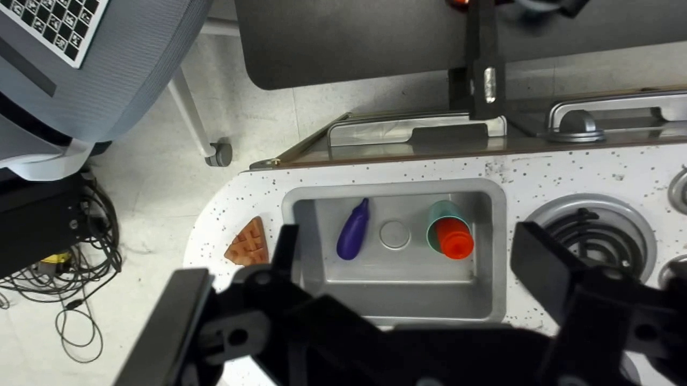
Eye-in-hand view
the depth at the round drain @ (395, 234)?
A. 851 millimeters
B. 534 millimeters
B
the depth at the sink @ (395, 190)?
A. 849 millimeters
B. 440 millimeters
B
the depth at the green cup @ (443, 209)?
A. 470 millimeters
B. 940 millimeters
A
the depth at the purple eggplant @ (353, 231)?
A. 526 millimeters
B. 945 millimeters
A
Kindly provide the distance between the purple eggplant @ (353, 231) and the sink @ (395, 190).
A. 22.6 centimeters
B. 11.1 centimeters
B
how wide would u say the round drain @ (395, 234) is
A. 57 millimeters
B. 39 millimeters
B
